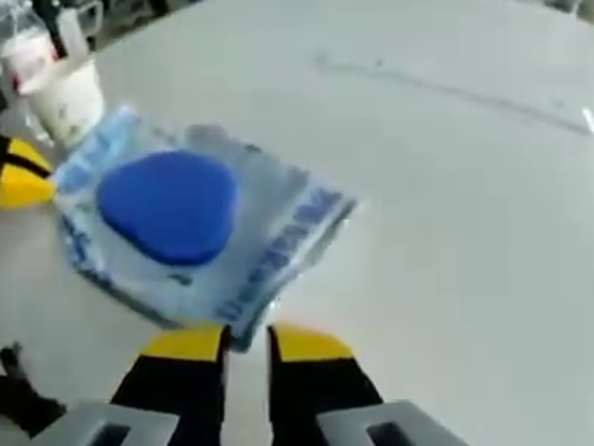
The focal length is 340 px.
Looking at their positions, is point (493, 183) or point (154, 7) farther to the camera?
point (154, 7)

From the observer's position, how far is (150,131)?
0.24 metres

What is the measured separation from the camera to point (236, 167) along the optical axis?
0.683 feet

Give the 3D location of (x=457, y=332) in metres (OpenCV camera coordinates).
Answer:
(0.075, 0.051, 0.140)

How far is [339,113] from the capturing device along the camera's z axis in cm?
26.2

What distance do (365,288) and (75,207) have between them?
0.20 m

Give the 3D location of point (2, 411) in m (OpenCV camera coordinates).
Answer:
(-0.138, 0.105, 0.104)

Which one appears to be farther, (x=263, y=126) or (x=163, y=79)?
(x=163, y=79)

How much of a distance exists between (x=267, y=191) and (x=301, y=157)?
0.163 ft

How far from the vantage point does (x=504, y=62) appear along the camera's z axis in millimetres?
315

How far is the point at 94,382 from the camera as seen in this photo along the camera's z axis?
0.428 ft

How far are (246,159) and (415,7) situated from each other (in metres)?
0.47

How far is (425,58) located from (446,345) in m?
0.30

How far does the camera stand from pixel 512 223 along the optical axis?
0.573 ft

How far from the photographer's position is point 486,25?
40.6 cm

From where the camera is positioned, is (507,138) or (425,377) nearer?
(425,377)

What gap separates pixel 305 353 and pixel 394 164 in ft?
0.52

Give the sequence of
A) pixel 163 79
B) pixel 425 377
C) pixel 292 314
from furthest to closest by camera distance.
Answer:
pixel 163 79, pixel 292 314, pixel 425 377

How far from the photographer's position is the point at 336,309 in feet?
0.51

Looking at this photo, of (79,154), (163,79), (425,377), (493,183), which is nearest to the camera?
(425,377)

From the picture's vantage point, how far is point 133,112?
0.25 metres

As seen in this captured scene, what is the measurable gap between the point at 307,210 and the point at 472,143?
0.14 m

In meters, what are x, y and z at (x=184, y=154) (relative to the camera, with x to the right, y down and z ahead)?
(-0.076, -0.046, 0.222)
